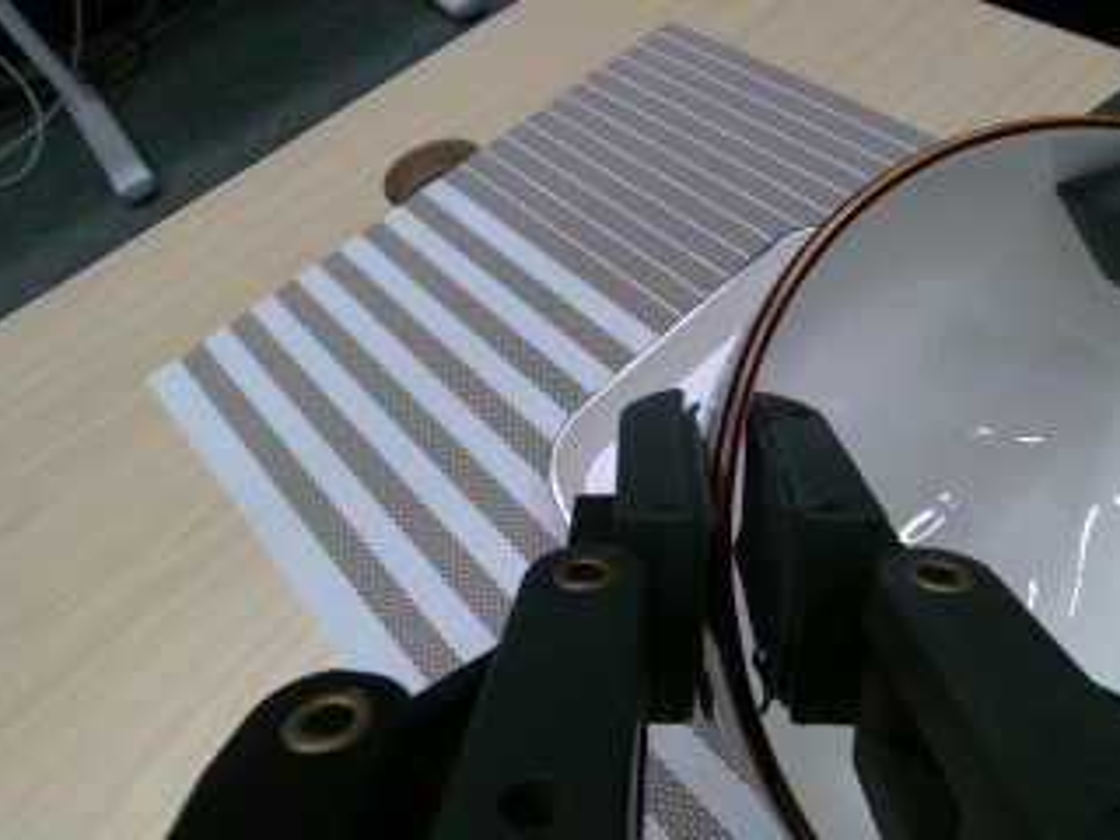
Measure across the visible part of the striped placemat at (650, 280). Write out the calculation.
Actual span ≈ 29.9 cm
Edge pixels: (270, 547), (883, 117)
Span in pixels = √((883 − 270)² + (547 − 117)²) = 749 px
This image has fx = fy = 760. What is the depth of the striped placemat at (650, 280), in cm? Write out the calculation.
Distance = focal length × actual span ÷ span in pixels = 760 × 29.9 ÷ 749 = 30.3 cm
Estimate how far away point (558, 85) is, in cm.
37.5
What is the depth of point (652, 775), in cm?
20.4
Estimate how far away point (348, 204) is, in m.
0.348
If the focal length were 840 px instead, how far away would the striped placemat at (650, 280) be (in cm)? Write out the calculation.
Distance = focal length × actual span ÷ span in pixels = 840 × 29.9 ÷ 749 = 33.5 cm
